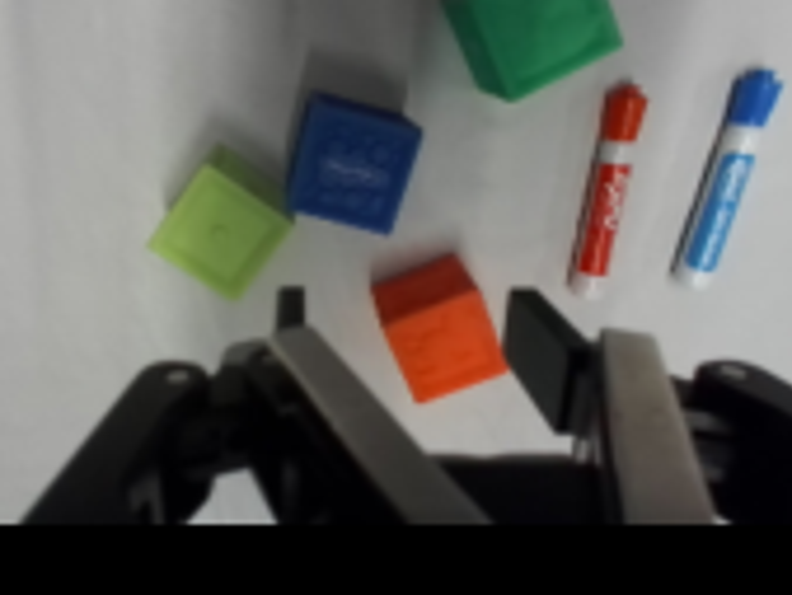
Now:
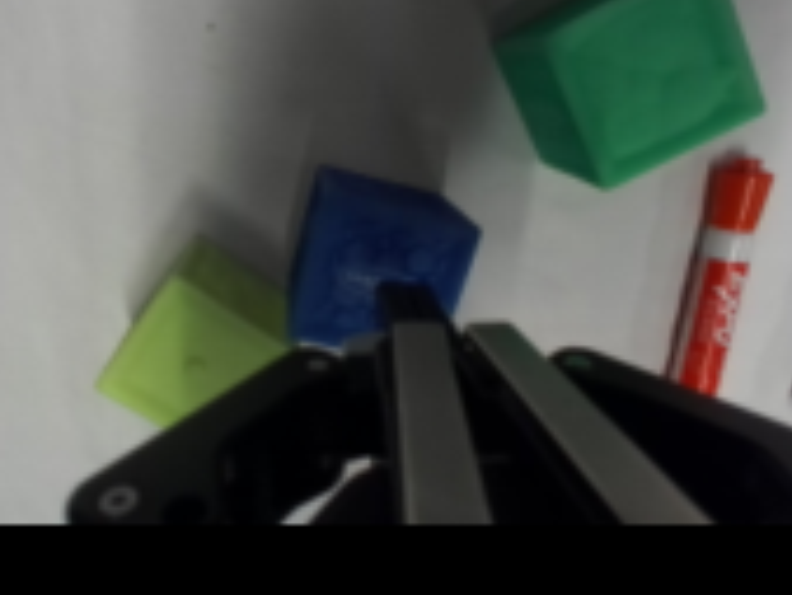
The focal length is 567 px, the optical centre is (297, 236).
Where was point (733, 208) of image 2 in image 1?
[619, 124]
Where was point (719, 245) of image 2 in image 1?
[609, 153]
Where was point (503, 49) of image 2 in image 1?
[446, 0]
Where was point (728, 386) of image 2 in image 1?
[617, 262]
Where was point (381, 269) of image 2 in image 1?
[353, 160]
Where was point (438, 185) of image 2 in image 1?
[399, 106]
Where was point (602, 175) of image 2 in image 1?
[508, 91]
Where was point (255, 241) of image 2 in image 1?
[261, 149]
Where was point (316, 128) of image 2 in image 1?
[308, 62]
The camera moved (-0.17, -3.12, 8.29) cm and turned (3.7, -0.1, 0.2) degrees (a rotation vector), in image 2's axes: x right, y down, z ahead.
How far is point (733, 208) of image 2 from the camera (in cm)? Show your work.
Same point in image 1: (619, 124)
Lens distortion: small
Without the rotation = (619, 124) rotated by (-3.7, 0.1, -0.2) degrees = (617, 160)
Disparity in x = 617 - 733 = -116 px
Pixels from centre = 617 - 297 = 320 px
Depth = (focal length * move right - pixels from centre * move ahead) / disparity = (567 * (-0.17) - 320 * 8.29) / (-116) = (-96.39 - 2652.8) / (-116) = -2749.19 / (-116) = 23.7 cm
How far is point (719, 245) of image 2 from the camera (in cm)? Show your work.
Same point in image 1: (609, 153)
Lens distortion: small
Without the rotation = (609, 153) rotated by (-3.7, 0.1, -0.2) degrees = (608, 189)
Disparity in x = 608 - 719 = -111 px
Pixels from centre = 608 - 297 = 311 px
Depth = (focal length * move right - pixels from centre * move ahead) / disparity = (567 * (-0.17) - 311 * 8.29) / (-111) = (-96.39 - 2578.19) / (-111) = -2674.58 / (-111) = 24.1 cm
